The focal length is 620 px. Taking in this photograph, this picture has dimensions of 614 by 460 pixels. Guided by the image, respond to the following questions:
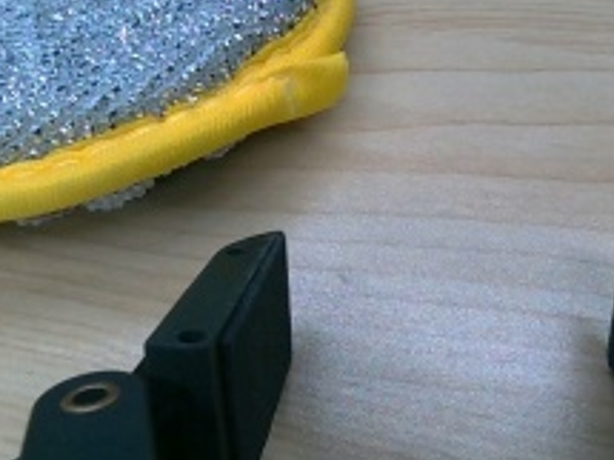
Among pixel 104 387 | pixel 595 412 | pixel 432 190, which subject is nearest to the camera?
pixel 104 387

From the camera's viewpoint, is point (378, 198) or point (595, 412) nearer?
point (595, 412)

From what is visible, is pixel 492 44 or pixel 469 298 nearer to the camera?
pixel 469 298

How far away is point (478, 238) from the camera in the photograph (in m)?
0.12

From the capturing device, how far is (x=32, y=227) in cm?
13.2

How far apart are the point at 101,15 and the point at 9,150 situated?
0.03 meters

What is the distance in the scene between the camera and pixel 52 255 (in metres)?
0.13

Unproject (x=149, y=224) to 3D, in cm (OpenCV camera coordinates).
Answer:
(-3.0, -0.1, 12.9)

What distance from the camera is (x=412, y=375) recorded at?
0.10m

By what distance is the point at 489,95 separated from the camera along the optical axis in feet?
0.44

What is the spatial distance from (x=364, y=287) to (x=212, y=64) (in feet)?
0.16

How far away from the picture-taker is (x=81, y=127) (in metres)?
0.11

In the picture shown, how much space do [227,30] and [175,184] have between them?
0.112 feet

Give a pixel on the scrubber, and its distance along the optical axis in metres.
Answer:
[58, 47], 0.117 metres

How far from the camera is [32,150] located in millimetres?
111

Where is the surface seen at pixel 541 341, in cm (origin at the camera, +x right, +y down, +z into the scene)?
(4.2, 2.0, 10.5)

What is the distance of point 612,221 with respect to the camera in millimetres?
115

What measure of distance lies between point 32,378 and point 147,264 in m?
0.03
